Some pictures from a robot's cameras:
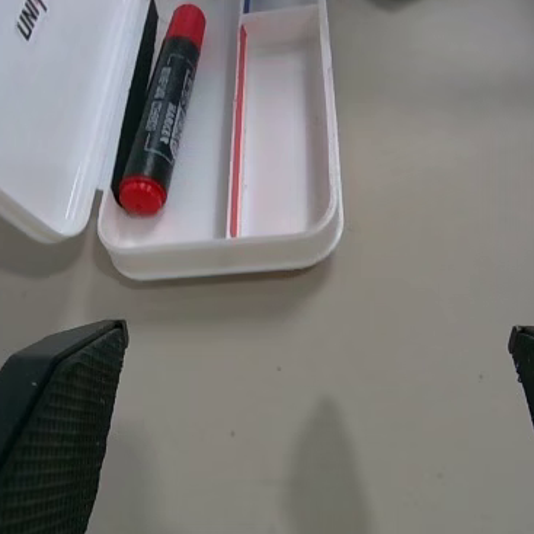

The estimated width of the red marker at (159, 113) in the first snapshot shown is 0.6 in.
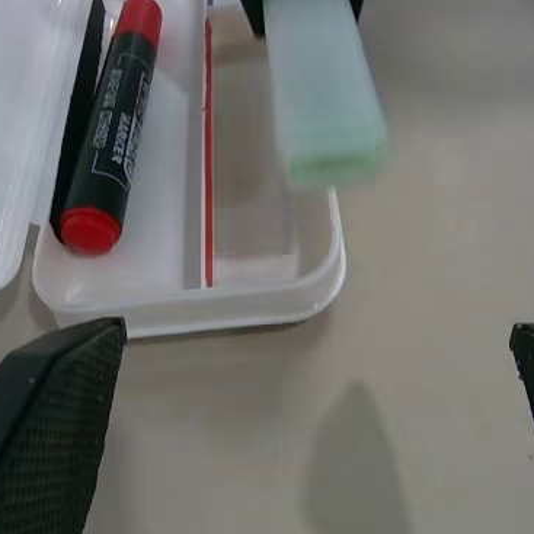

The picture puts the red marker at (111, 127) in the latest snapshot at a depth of 7.2 in.
